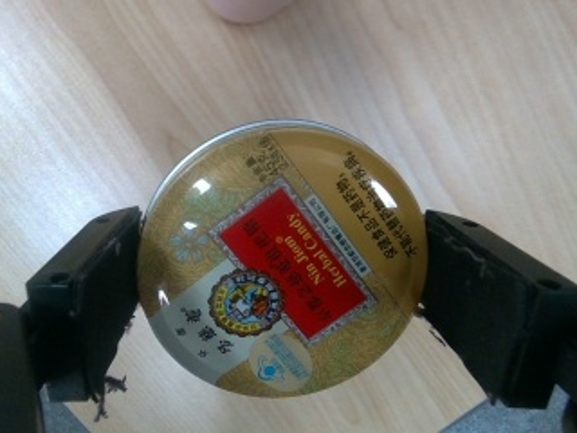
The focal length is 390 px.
### Could you tell me whether the round gold candy tin would fit into a gap 3 cm wide? Answer yes or no.
no

### Camera-to-round gold candy tin range in centimeters?
8.5 cm

